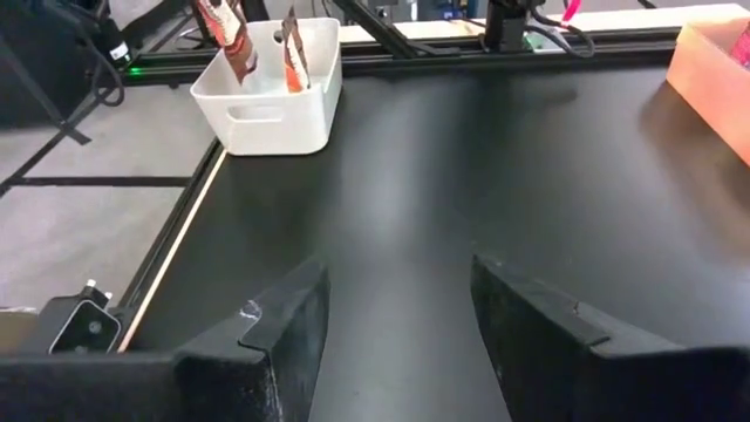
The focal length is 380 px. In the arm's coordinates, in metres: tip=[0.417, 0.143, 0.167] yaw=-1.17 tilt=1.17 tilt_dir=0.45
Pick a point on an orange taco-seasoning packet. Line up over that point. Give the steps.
Orange taco-seasoning packet: pixel (295, 62)
Going straight down, the gripper lands: below the picture
Error right in the picture ≈ -0.102 m
Error up in the picture ≈ 0.343 m
Picture right, in the arm's axes = (cos(yaw), sin(yaw)) = (cos(-1.17), sin(-1.17)) = (0.390, -0.921)
Picture up, in the arm's axes = (-sin(yaw), cos(yaw)) = (0.921, 0.390)
Move = error right * picture right + error up * picture up = -0.102 * (0.390, -0.921) + 0.343 * (0.921, 0.390) = (0.276, 0.228) m
Goal = tip + move = (0.417, 0.143) + (0.276, 0.228) = (0.693, 0.371) m
Distance to move = sqrt(0.276^2 + 0.228^2) = 0.358 m
Lined up already (within 0.02 m)? 0.358 >= 0.02, so no
